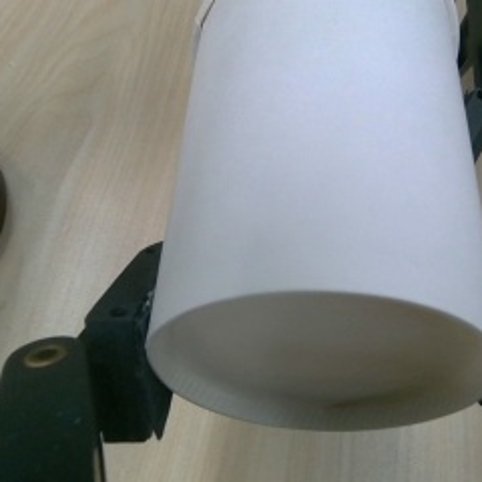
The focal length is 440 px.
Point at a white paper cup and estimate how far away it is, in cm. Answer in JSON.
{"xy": [366, 260], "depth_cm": 5.8}
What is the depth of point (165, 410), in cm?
8.3
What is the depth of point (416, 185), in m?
0.065
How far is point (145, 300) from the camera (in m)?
0.077
